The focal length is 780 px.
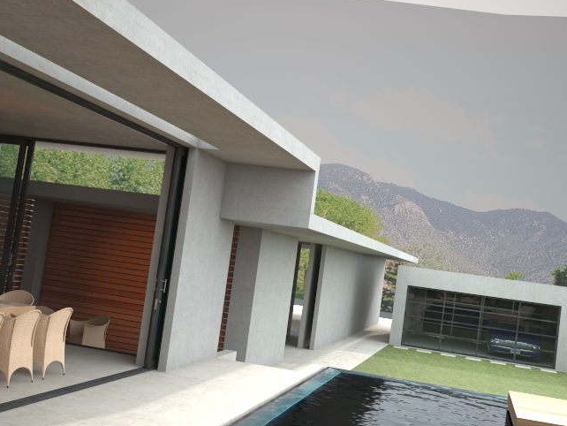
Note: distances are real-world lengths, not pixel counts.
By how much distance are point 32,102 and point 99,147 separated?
11.6ft

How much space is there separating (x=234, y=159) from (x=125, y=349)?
5924 mm

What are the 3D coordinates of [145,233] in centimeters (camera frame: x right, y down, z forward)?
(-289, 43, 1632)

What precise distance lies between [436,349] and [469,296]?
2.15 metres

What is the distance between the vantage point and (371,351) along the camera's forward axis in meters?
24.0

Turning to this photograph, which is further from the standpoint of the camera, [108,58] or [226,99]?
[226,99]

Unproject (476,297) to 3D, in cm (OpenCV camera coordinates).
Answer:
(665, 290, 2704)

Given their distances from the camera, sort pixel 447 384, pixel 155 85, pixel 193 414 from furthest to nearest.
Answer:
pixel 447 384
pixel 193 414
pixel 155 85

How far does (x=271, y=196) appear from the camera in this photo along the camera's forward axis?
12.6 meters

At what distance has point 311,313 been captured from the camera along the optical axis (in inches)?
903

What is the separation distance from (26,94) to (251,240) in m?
7.38

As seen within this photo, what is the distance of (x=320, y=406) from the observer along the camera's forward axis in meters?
10.3

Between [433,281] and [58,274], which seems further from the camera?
[433,281]

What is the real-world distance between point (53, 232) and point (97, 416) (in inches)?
374

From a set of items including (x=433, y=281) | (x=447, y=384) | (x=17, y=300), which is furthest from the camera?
(x=433, y=281)

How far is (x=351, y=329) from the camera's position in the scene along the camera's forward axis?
1137 inches

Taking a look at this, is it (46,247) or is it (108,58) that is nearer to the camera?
(108,58)

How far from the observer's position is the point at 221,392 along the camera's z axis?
10228 millimetres

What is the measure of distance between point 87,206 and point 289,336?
427 inches

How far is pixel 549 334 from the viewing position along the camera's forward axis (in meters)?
26.4

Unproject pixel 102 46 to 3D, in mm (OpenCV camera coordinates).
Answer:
(-1385, -1277, 5942)

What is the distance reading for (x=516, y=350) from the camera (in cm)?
2660

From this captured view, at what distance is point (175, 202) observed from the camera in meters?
11.4
